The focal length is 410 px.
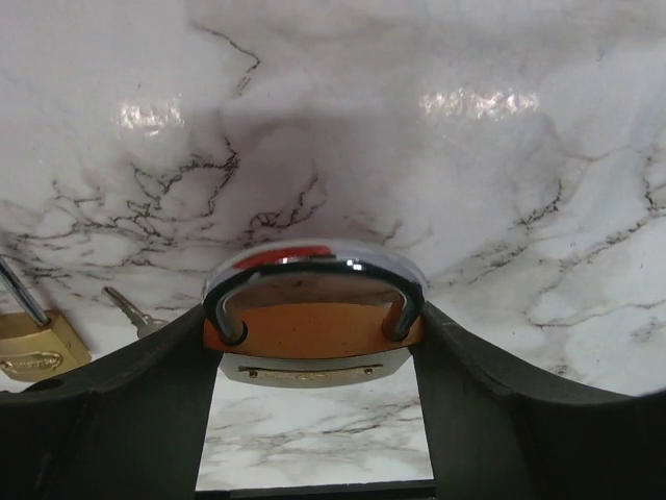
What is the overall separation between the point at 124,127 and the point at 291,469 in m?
0.21

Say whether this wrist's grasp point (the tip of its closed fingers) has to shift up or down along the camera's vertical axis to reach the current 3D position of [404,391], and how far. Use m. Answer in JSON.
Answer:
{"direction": "down", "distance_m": 0.047}

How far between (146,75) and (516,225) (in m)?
0.12

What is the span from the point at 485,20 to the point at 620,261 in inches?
4.16

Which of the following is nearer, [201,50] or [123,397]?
[123,397]

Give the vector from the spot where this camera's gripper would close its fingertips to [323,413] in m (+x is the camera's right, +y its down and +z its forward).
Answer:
(0.000, 0.060, 0.055)

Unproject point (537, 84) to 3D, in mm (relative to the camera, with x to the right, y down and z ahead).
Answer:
(54, -45, 108)

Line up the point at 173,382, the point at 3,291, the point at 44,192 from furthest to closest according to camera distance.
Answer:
the point at 3,291
the point at 44,192
the point at 173,382

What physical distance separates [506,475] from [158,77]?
0.11 meters

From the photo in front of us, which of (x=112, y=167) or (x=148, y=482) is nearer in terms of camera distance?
(x=148, y=482)

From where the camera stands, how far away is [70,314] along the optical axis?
0.496ft

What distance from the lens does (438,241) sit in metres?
0.14

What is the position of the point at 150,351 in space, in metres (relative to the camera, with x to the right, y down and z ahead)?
(-0.043, 0.022, 0.093)

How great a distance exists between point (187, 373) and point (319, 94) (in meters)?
0.08

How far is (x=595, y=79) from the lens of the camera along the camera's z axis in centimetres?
10.8

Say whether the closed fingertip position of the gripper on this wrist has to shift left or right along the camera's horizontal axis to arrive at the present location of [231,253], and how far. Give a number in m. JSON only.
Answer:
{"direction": "left", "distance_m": 0.029}

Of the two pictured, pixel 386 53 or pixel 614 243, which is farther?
pixel 614 243

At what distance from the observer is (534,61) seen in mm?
104

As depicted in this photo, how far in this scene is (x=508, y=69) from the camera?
10.5 centimetres

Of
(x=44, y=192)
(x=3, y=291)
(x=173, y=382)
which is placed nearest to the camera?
(x=173, y=382)

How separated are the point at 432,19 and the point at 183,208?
0.09m

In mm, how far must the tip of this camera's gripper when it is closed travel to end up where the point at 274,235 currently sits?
32

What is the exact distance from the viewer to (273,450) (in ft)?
0.74

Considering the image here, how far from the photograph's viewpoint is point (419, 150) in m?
0.12

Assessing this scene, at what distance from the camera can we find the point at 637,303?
0.17 m

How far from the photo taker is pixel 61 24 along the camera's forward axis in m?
0.09

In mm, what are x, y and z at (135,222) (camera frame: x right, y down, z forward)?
(-63, -10, 127)
